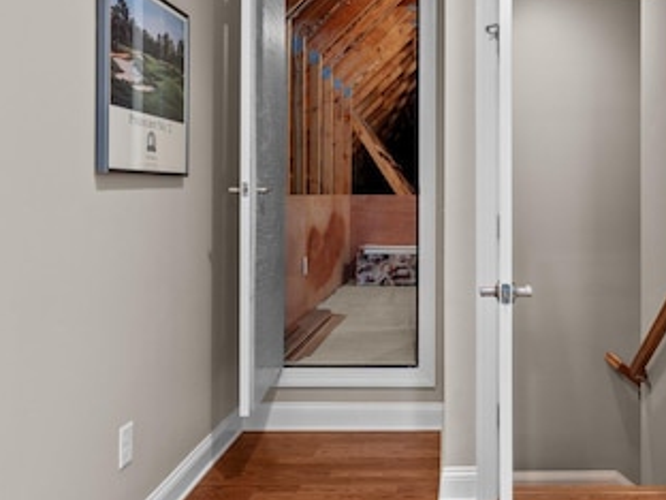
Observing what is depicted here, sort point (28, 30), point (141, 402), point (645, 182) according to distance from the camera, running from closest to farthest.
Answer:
point (28, 30), point (141, 402), point (645, 182)

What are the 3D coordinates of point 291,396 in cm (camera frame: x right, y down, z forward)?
(-18, 70, 393)

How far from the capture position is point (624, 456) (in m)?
3.89

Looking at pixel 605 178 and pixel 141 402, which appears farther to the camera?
pixel 605 178

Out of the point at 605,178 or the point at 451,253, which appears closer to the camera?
the point at 451,253

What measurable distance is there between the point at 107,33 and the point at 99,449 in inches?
46.1

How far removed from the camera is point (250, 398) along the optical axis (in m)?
2.92

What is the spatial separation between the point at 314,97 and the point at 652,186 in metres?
1.68

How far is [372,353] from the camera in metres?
3.92

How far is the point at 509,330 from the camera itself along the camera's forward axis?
211 centimetres

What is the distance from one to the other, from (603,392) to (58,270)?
9.17 ft

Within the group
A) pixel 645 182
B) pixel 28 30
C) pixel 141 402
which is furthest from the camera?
pixel 645 182

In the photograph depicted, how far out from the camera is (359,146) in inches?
152

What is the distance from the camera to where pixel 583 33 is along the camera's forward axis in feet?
12.2

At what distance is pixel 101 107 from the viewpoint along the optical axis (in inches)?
90.1

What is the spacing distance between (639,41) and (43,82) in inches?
111

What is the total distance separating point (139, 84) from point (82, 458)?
3.60 feet

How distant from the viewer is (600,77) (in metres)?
3.72

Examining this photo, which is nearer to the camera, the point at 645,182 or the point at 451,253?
the point at 451,253

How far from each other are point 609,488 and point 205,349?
1680mm

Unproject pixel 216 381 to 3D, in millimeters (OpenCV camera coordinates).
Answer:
(-472, 548, 3472)

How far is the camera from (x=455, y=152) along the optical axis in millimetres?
2836

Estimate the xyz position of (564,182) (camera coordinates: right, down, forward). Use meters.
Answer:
(1.16, -0.34, 3.78)
